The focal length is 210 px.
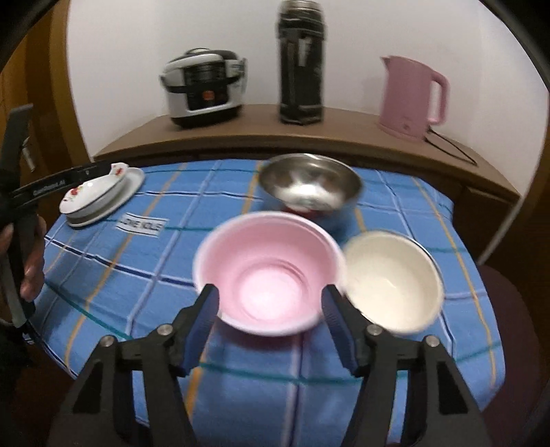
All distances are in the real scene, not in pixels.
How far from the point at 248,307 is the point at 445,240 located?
301 millimetres

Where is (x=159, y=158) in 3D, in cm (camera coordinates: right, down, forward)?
(-27.0, -18.9, 44.7)

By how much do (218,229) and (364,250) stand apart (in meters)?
0.141

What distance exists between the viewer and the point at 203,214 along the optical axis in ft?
0.930

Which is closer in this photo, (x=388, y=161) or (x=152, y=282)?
(x=152, y=282)

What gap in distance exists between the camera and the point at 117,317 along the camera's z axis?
16.7cm

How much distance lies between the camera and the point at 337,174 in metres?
0.262

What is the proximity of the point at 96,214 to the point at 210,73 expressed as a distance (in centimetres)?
39.2

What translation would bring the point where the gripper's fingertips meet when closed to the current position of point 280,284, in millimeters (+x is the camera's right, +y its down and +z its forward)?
(10, 9, 63)

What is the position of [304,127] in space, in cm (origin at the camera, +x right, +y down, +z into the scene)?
(8.2, -24.8, 43.3)

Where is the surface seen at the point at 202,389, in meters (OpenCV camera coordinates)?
(-0.052, 0.123, 0.128)

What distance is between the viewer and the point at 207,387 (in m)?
0.130

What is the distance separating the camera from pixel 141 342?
0.207ft

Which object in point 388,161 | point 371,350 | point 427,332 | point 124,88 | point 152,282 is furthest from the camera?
point 124,88

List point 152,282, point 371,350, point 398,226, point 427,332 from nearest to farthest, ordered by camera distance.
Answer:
point 371,350 → point 427,332 → point 152,282 → point 398,226

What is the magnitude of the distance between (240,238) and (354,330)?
0.138 meters

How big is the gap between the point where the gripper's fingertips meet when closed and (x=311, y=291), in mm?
66

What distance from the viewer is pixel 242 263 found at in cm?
19.7

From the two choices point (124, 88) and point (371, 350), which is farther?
point (124, 88)

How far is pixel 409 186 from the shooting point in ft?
1.099

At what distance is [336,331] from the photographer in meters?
0.088

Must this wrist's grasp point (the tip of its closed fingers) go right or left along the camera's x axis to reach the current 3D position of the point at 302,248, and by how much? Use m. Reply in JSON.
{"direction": "right", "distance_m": 0.030}

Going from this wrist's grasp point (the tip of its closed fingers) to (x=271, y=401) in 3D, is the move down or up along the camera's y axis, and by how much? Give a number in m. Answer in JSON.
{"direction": "down", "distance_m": 0.090}

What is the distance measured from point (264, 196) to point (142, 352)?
0.190 m

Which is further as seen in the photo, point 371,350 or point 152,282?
point 152,282

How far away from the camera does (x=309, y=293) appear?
18.1cm

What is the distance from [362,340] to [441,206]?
0.432m
